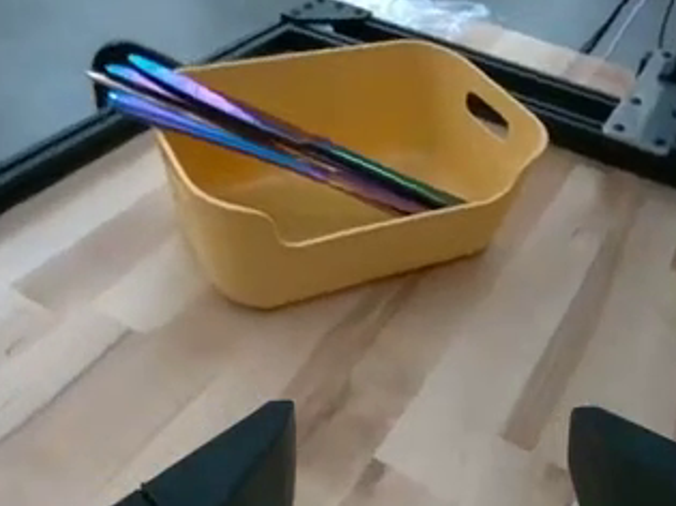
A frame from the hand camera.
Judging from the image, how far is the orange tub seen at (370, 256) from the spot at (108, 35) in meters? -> 2.492 m
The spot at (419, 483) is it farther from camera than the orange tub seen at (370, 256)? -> No
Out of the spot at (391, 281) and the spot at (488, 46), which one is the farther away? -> The spot at (488, 46)
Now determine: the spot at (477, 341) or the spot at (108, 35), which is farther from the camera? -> The spot at (108, 35)
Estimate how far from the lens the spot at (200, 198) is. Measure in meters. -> 0.325 m
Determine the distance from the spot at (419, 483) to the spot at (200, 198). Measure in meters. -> 0.164 m
